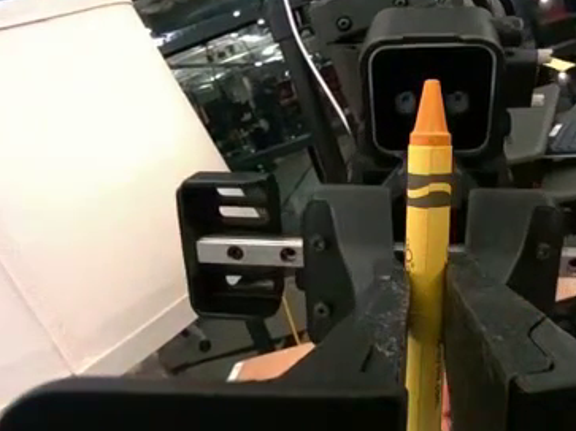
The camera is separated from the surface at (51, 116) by 0.290 meters.
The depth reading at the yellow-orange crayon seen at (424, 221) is 0.093 meters.
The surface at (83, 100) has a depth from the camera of 0.304 meters.
